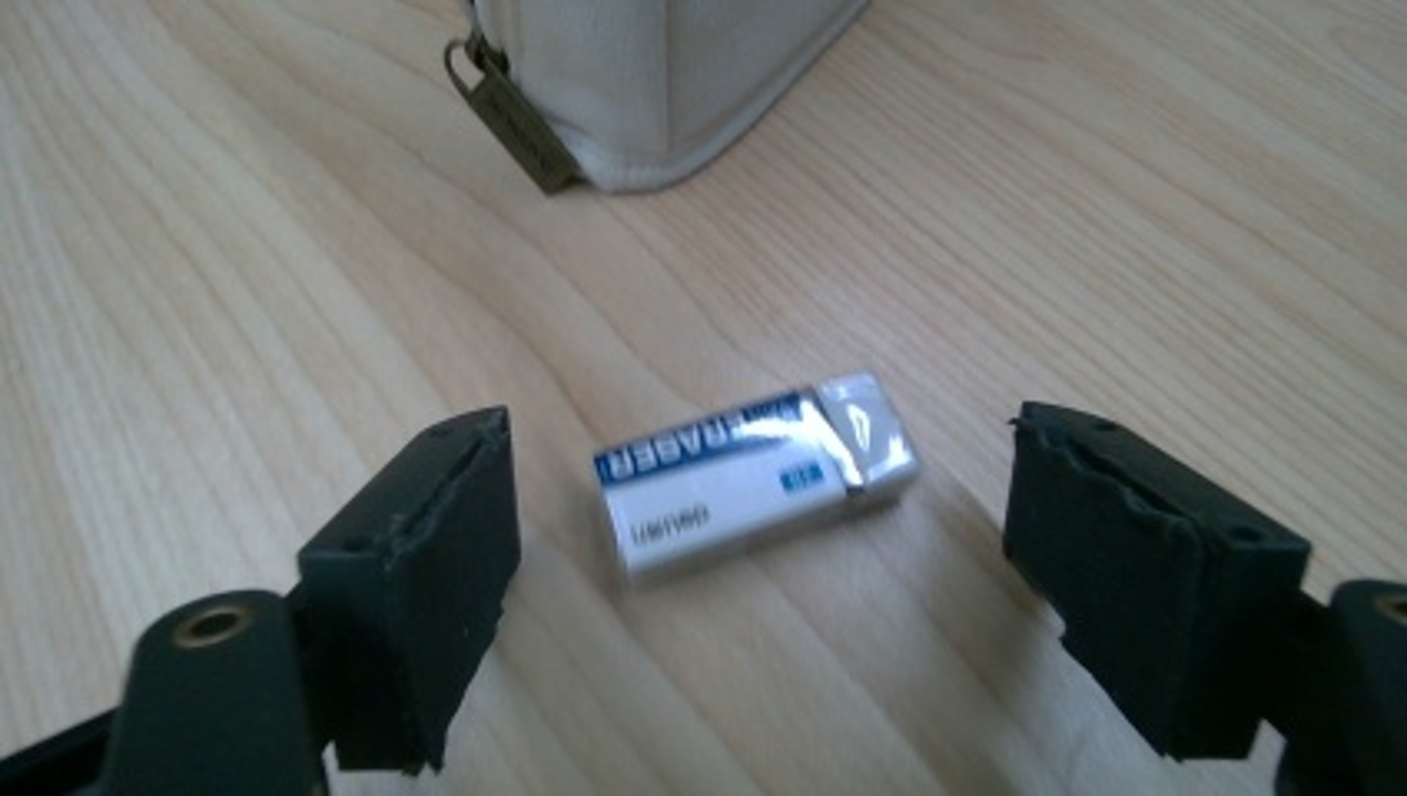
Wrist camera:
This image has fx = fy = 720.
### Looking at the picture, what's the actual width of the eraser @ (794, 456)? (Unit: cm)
~1.8 centimetres

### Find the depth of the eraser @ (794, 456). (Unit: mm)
~101 millimetres

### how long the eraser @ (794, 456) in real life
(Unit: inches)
~1.7 inches

